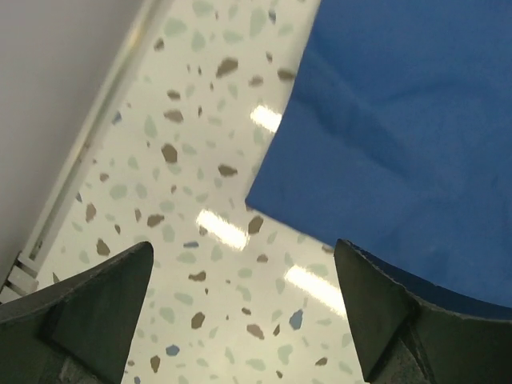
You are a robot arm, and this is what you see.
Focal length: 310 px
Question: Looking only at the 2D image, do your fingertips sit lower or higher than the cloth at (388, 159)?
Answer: The fingertips are lower in the 2D image.

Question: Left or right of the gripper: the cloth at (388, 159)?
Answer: Horizontally, the cloth at (388, 159) is offset from the gripper to the right.

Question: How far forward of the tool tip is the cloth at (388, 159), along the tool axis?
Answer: Along the gripper's pointing direction, the cloth at (388, 159) lies ahead of the fingertips by 5.3 in.

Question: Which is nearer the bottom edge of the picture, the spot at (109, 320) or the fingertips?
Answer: The spot at (109, 320) is nearer the bottom of the picture than the fingertips.

